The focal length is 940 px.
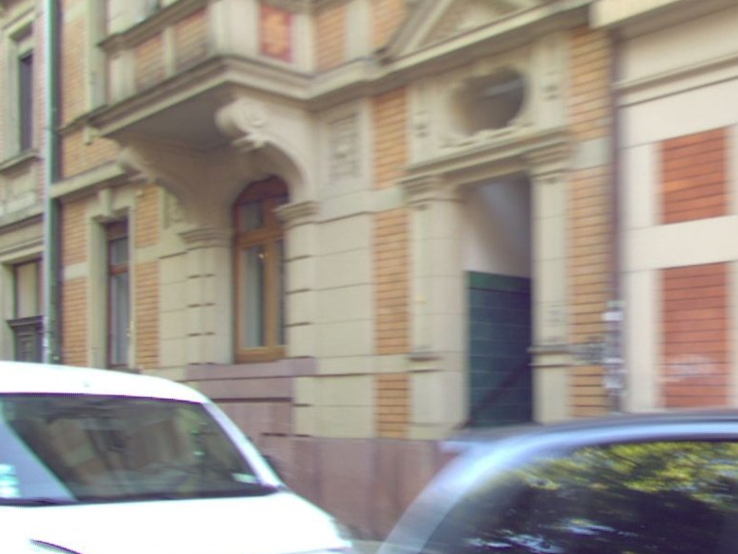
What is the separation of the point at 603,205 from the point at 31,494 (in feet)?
14.5

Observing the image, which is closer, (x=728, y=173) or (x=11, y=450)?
(x=11, y=450)

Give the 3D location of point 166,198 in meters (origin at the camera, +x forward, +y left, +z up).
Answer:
(12.67, 2.42, 0.92)

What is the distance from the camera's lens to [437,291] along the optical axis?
8599 millimetres

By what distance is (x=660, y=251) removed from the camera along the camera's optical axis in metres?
6.61

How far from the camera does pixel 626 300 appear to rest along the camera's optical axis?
22.4 feet

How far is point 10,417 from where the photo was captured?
506 cm

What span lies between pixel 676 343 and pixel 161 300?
25.3 feet

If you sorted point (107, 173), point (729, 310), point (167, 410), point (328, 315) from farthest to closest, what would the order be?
1. point (107, 173)
2. point (328, 315)
3. point (729, 310)
4. point (167, 410)

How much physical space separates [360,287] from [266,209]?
2273 mm

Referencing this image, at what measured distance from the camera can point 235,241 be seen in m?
11.8

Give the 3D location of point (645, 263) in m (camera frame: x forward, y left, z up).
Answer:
(6.71, -2.02, 0.11)

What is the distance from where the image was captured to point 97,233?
47.8 feet

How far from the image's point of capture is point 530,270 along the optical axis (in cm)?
936

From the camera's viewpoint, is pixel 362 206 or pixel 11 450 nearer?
pixel 11 450

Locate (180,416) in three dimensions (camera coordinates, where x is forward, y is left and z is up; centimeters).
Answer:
(550, 102, -76)

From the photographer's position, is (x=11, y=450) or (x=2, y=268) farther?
(x=2, y=268)

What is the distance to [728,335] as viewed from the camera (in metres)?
6.09

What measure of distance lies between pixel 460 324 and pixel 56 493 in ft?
15.0

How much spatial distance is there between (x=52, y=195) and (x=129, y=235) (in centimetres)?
175

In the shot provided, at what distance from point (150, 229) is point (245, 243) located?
6.91ft

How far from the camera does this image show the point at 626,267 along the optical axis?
22.5ft

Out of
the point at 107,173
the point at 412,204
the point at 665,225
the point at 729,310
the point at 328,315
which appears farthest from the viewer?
the point at 107,173
